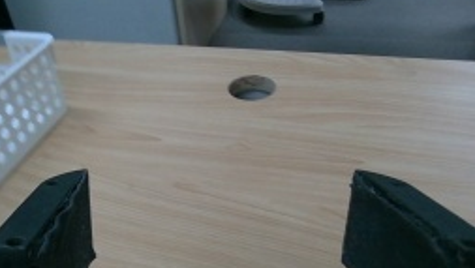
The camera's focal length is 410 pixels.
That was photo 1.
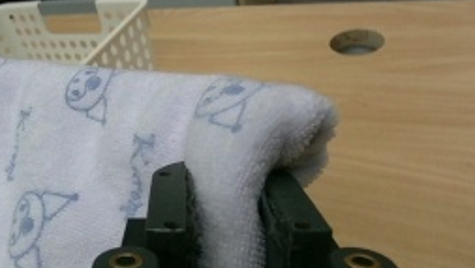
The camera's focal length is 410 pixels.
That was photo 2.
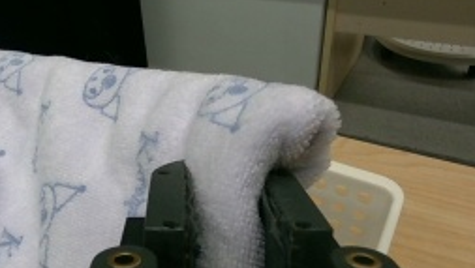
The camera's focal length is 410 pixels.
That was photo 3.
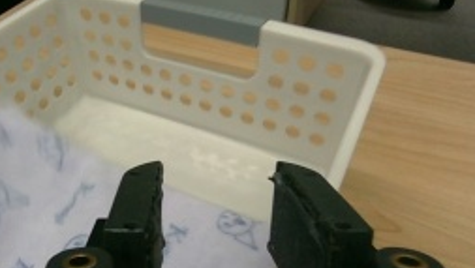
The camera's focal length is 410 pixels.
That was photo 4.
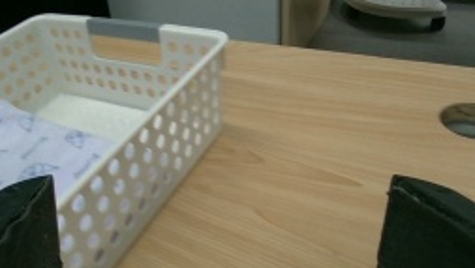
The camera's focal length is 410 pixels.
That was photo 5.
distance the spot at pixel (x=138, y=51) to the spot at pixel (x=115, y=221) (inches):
9.4
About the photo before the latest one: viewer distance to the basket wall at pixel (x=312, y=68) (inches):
8.9
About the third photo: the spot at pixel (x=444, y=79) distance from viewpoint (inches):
68.1
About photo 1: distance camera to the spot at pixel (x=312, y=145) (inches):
14.2
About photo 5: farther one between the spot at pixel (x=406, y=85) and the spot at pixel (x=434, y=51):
spot at pixel (x=434, y=51)
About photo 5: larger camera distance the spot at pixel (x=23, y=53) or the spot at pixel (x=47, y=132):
spot at pixel (x=23, y=53)
